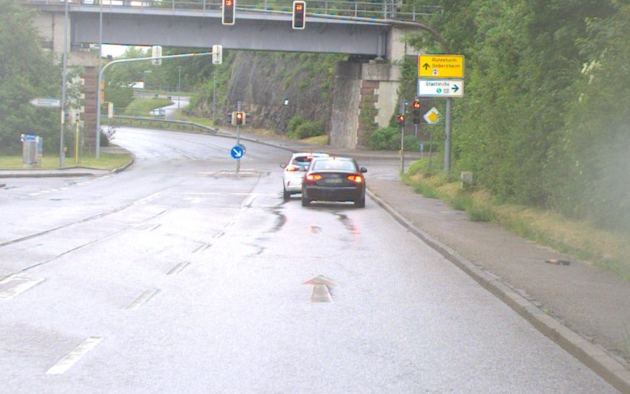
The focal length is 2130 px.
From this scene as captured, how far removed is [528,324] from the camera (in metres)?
18.9

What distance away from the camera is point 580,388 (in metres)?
13.8

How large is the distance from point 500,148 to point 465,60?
10.0 metres

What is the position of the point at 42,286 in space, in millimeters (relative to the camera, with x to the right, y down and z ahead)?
(-2975, 969, 23292)

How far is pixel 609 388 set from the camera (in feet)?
45.5

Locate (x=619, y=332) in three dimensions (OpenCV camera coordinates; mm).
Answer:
(2454, 1081, 17115)

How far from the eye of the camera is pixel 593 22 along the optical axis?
45837 millimetres

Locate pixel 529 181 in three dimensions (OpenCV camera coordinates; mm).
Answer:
(5409, -399, 53577)

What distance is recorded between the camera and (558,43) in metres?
48.4

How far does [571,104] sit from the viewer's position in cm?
4629

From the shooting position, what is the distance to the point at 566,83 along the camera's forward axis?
1855 inches

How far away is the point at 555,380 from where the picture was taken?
47.2 ft

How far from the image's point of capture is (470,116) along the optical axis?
7990cm

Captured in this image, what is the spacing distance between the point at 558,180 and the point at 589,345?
3253 cm
